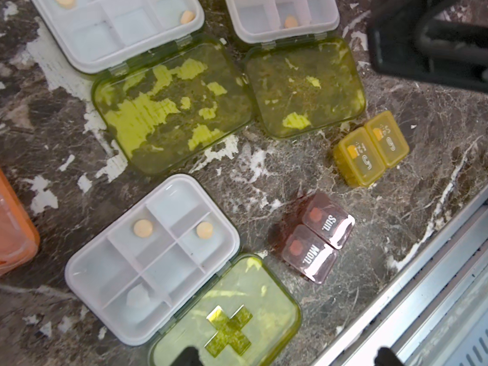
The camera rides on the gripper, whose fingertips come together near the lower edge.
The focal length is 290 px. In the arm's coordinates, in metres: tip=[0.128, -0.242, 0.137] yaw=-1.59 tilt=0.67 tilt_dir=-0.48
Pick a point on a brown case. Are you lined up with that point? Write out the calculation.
Brown case: at (315, 237)
Where the gripper would land if lowered vertically: (228, 292)
Error right in the image ≈ 0.060 m
Error up in the image ≈ 0.037 m
Image right, in the arm's axes = (cos(yaw), sin(yaw)) = (cos(-1.59), sin(-1.59)) = (-0.019, -1.000)
Image up, in the arm's axes = (-sin(yaw), cos(yaw)) = (1.000, -0.019)
Move = error right * image right + error up * image up = 0.060 * (-0.019, -1.000) + 0.037 * (1.000, -0.019) = (0.036, -0.061) m
Goal = tip + move = (0.128, -0.242) + (0.036, -0.061) = (0.164, -0.303) m
Length of the move = sqrt(0.036^2 + (-0.061)^2) = 0.071 m
Lined up (within 0.02 m)? 0.071 >= 0.02, so no
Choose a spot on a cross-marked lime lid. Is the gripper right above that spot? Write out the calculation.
Cross-marked lime lid: at (227, 334)
Where the gripper would land if lowered vertically: (228, 292)
Error right in the image ≈ 0.000 m
Error up in the image ≈ -0.028 m
Image right, in the arm's axes = (cos(yaw), sin(yaw)) = (cos(-1.59), sin(-1.59)) = (-0.019, -1.000)
Image up, in the arm's axes = (-sin(yaw), cos(yaw)) = (1.000, -0.019)
Move = error right * image right + error up * image up = 0.000 * (-0.019, -1.000) + (-0.028) * (1.000, -0.019) = (-0.028, 0.001) m
Goal = tip + move = (0.128, -0.242) + (-0.028, 0.001) = (0.100, -0.241) m
Length of the move = sqrt((-0.028)^2 + 0.001^2) = 0.028 m
Lined up (within 0.02 m)? 0.028 >= 0.02, so no
